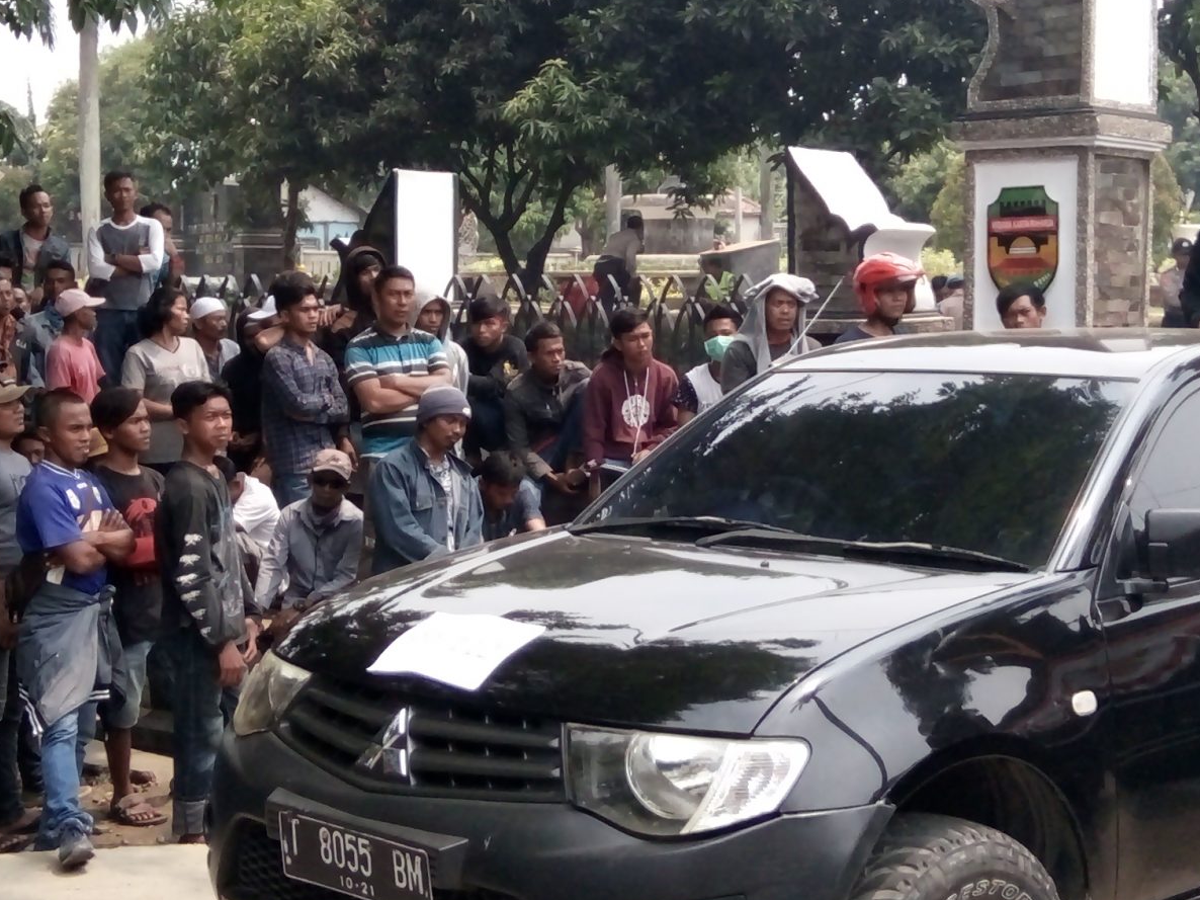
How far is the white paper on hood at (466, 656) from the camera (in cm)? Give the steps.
Endpoints: (369, 669), (543, 629)
Real size ≈ 37.4 cm
Apparent size = √((543 − 369)² + (669 − 629)²) = 179 px
Focal length ≈ 2100 px
Distance from the camera = focal length × real size ÷ apparent size = 2100 × 37.4 ÷ 179 = 438.8 cm
